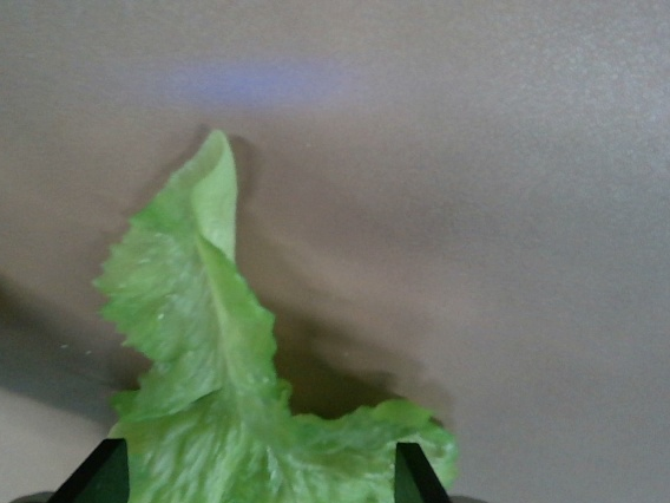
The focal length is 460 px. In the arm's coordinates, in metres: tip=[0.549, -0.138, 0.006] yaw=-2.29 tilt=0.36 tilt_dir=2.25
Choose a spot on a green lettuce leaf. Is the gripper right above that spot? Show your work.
Green lettuce leaf: at (225, 463)
Spot straight below the gripper: (265, 451)
Offset right in the picture ≈ -0.012 m
Offset up in the picture ≈ 0.005 m (measured parallel to the ground, though from here the point appears below the landing spot)
Picture right, in the arm's axes = (cos(yaw), sin(yaw)) = (cos(-2.29), sin(-2.29)) = (-0.659, -0.752)
Picture up, in the arm's axes = (-sin(yaw), cos(yaw)) = (0.752, -0.659)
Move = offset right × picture right + offset up × picture up = -0.012 × (-0.659, -0.752) + 0.005 × (0.752, -0.659) = (0.012, 0.006) m
New position = tip + move = (0.549, -0.138) + (0.012, 0.006) = (0.561, -0.132) m
Distance to move = √(0.012² + 0.006²) = 0.013 m
Lined up (within 0.02 m)? 0.013 < 0.02, so yes
